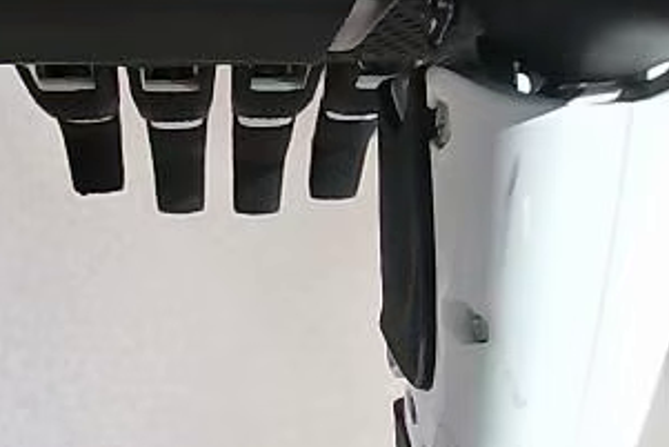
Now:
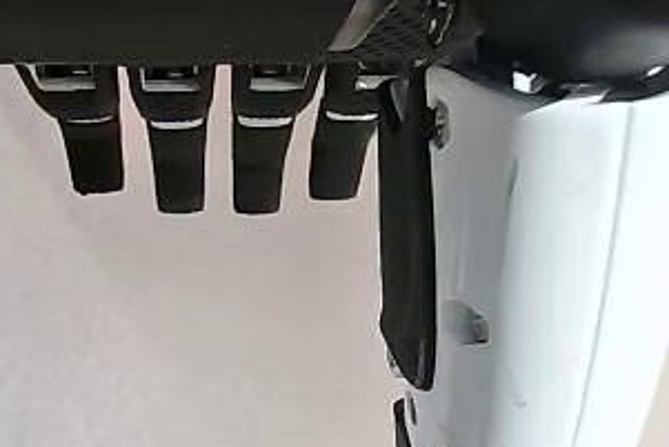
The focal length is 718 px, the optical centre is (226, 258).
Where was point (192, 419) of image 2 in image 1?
[197, 258]
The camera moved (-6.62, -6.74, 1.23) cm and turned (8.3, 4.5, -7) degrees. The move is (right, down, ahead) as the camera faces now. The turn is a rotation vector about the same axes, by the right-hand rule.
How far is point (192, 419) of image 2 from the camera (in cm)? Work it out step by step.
Same point in image 1: (197, 258)
Lens distortion: small
With the camera's turn undone = (197, 258) rotated by (-8.3, -4.5, 7) degrees = (133, 356)
Disparity in y = 356 - 419 = -63 px
Pixels from centre = 356 - 258 = 98 px
Depth = (focal length * move down - pixels from centre * move ahead) / disparity = (718 * (-6.74) - 98 * 1.23) / (-63) = (-4839.32 - 120.54) / (-63) = -4959.86 / (-63) = 78.7 cm
